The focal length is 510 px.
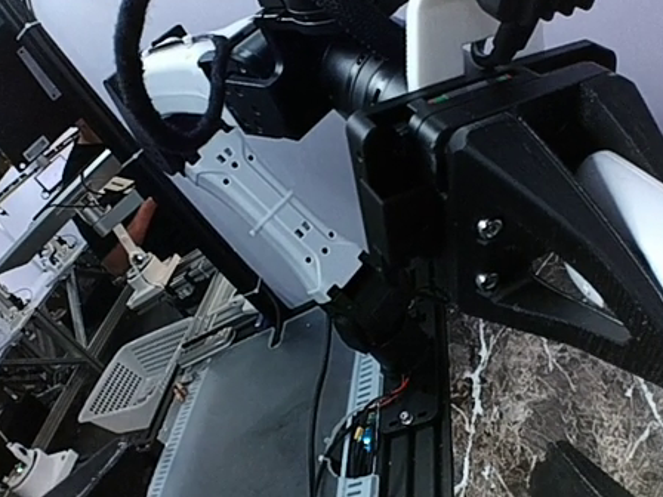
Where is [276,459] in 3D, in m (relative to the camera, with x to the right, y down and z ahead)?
(-0.069, 0.261, 0.590)

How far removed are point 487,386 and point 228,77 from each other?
38.6 cm

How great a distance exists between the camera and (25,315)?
2868mm

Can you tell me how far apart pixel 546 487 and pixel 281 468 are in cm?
53.8

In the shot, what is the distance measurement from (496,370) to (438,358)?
7.8 centimetres

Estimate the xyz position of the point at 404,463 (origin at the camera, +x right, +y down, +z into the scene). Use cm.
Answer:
(7.2, 21.5, 47.2)

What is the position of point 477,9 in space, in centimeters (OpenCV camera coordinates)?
(4.1, -6.7, 12.8)

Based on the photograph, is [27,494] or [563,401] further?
[27,494]

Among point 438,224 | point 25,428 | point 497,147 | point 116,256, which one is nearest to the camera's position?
point 497,147

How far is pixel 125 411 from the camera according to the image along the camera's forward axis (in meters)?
0.957

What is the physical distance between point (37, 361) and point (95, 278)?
3.005 feet

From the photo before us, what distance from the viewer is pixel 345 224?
0.705 m

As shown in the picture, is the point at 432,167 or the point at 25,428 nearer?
the point at 432,167

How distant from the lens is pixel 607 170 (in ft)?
0.389

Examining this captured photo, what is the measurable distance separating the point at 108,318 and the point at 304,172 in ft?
11.164

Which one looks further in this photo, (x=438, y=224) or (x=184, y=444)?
(x=184, y=444)

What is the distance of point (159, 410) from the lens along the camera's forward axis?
86.8 cm

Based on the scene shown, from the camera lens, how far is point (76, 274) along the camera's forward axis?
352.3 cm

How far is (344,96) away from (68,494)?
0.181 meters

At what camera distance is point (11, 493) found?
762 millimetres

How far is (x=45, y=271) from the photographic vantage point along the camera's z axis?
11.491 feet

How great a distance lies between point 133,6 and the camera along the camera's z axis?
99 mm

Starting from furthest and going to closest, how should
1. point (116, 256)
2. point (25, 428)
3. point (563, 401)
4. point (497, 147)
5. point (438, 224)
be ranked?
point (25, 428) > point (116, 256) > point (563, 401) > point (438, 224) > point (497, 147)
